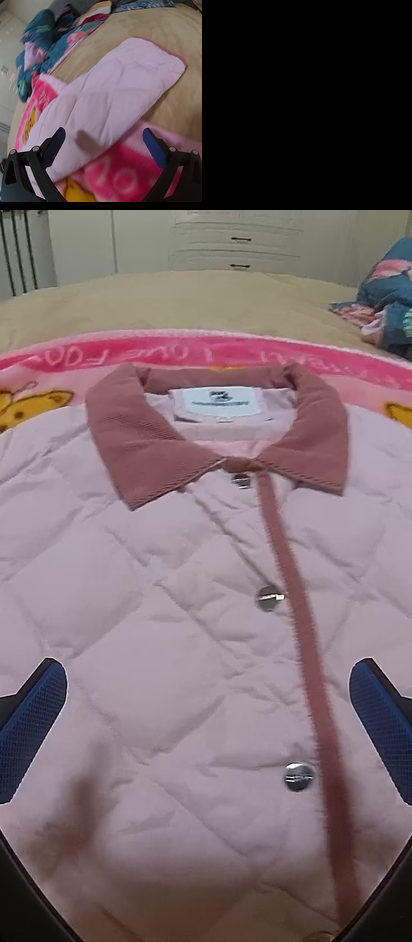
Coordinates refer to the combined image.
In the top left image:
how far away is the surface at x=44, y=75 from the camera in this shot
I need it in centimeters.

41.3cm

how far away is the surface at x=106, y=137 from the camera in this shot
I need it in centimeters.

11.0cm

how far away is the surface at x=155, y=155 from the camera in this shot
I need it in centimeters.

6.8cm

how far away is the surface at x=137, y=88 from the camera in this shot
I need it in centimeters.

11.8cm

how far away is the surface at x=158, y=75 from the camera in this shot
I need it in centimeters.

11.2cm

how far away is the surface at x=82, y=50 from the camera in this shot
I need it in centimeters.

34.4cm

